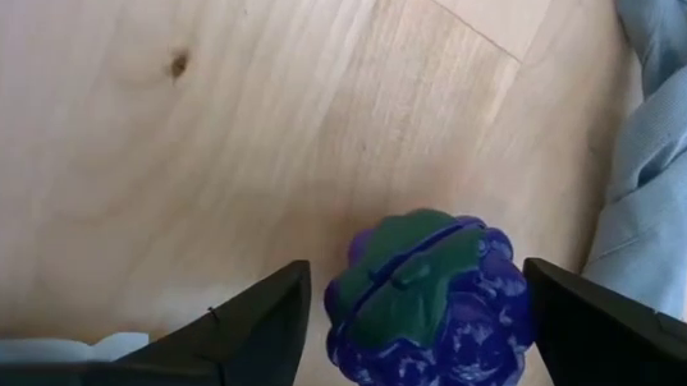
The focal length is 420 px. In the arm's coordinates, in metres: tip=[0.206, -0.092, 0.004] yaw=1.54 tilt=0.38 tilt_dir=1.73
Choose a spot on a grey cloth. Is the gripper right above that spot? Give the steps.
Grey cloth: at (685, 10)
Spot straight below the gripper: (415, 275)
Error right in the image ~ 0.084 m
Error up in the image ~ 0.069 m
Image right, in the arm's axes = (cos(yaw), sin(yaw)) = (cos(1.54), sin(1.54)) = (0.031, 1.000)
Image up, in the arm's axes = (-sin(yaw), cos(yaw)) = (-1.000, 0.031)
Move = error right * image right + error up * image up = 0.084 * (0.031, 1.000) + 0.069 * (-1.000, 0.031) = (-0.066, 0.086) m
Target = tip + move = (0.206, -0.092) + (-0.066, 0.086) = (0.140, -0.006) m
Distance to move = sqrt((-0.066)**2 + 0.086**2) = 0.108 m
Lined up (within 0.02 m)? 0.108 >= 0.02, so no
